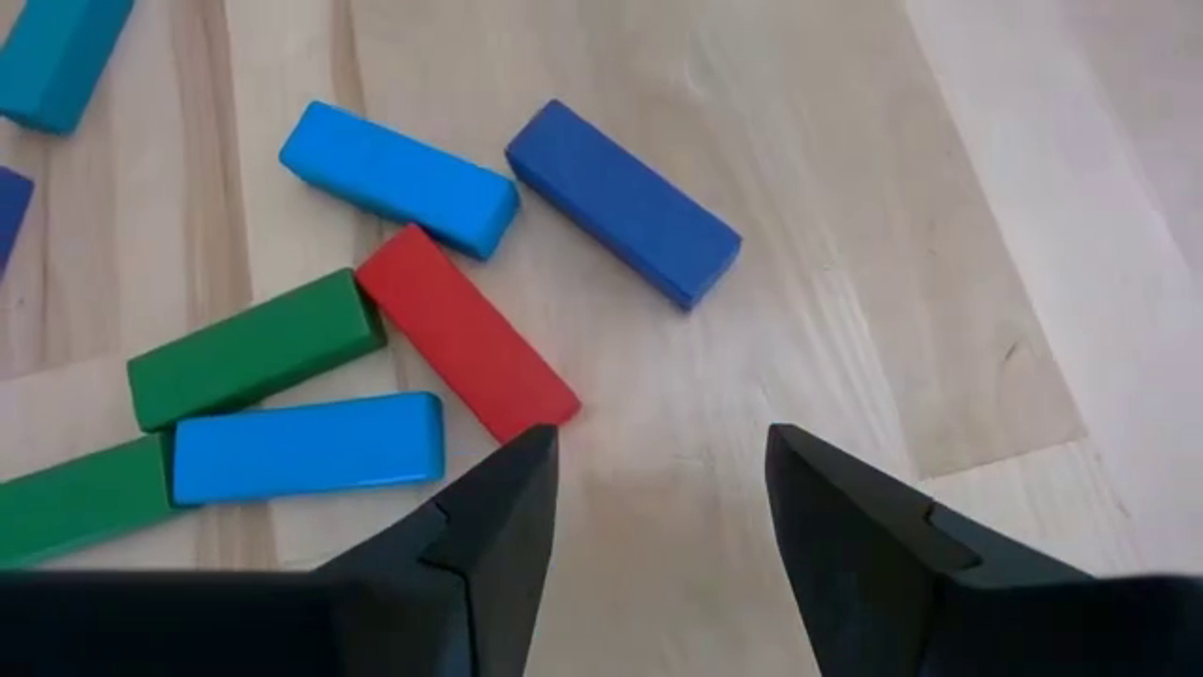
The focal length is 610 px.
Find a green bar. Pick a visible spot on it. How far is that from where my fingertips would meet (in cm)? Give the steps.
Where the fingertips would meet: at (662, 445), depth: about 10.9 cm
Green bar: at (252, 350), depth: about 17.9 cm
Ahead = object depth - fingertip depth = 17.9 - 10.9 = 7.0 cm
Right of the fingertips: about -11.4 cm
Down from the fingertips: about -1.6 cm
Straight-line distance = sqrt(ahead^2 + right^2 + down^2) = sqrt(7.0^2 + (-11.4)^2 + (-1.6)^2) = 13.5 cm
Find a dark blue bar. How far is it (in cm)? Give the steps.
Position in the image: (623, 200)
Edges: (526, 124), (717, 279)
Size in pixels = sqrt((717 - 526)^2 + (279 - 124)^2) = 246 px
True size: about 7.6 cm
Distance from the camera = focal length * true size / size in pixels = 610 * 7.6 / 246 = 18.8 cm
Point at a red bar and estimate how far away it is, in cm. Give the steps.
Position in the image: (465, 333)
Edges: (434, 371), (499, 311)
Size in pixels = sqrt((499 - 434)^2 + (371 - 311)^2) = 88 px
True size: about 2.5 cm
Distance from the camera = focal length * true size / size in pixels = 610 * 2.5 / 88 = 17.3 cm
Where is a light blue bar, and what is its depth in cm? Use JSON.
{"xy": [401, 177], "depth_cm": 18.8}
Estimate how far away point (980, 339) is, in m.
0.176
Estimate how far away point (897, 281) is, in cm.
18.2
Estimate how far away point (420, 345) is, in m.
0.176
